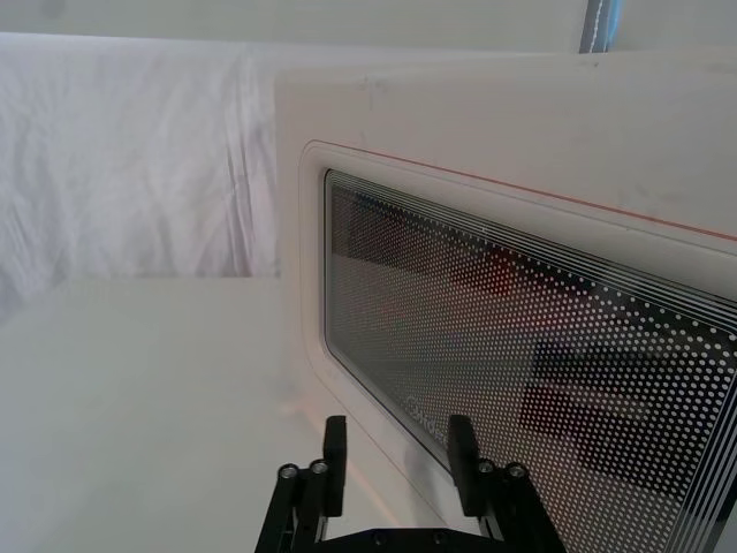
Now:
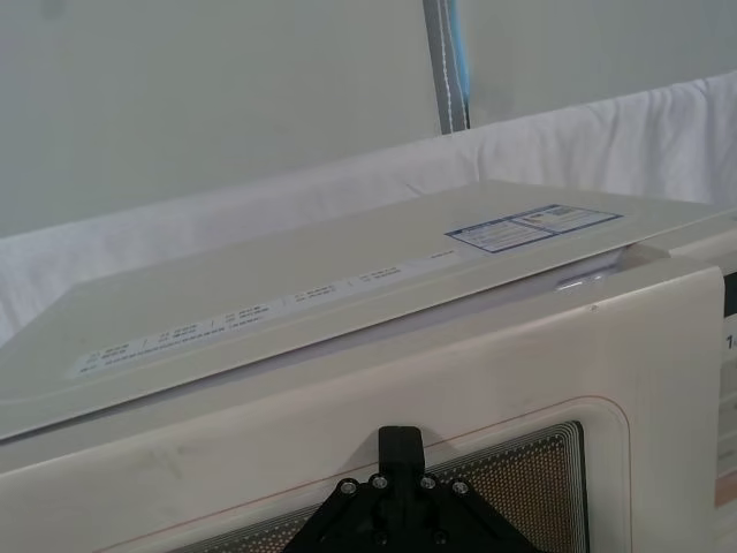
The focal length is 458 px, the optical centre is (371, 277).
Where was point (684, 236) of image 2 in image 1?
out of view
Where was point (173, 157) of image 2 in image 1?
[351, 31]
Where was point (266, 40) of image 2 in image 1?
out of view
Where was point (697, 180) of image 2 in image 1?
out of view
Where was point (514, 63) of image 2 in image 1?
[662, 23]
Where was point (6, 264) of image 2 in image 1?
[246, 59]
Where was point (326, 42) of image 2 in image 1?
out of view
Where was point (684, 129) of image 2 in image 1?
out of view
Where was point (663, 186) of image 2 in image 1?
out of view
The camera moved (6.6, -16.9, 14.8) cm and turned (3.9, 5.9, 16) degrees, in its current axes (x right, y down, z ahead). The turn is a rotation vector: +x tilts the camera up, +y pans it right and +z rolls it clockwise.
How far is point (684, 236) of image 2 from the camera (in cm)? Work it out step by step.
Same point in image 1: out of view, so can't triangulate
Estimated depth ≈ 22.9 cm
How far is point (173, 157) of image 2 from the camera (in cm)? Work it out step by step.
Same point in image 1: (351, 31)
Lens distortion: small
With the camera's turn undone = (351, 31) rotated by (-3.9, -5.9, -16) degrees = (243, 87)
Disparity in x = 243 - 173 = 70 px
Pixels from centre = 243 - 371 = -128 px
Depth = (focal length * move right - pixels from centre * move ahead) / disparity = (458 * 6.6 - (-128) * 14.8) / 70 = (3022.8 - (-1894.4)) / 70 = 4917.2 / 70 = 70.2 cm
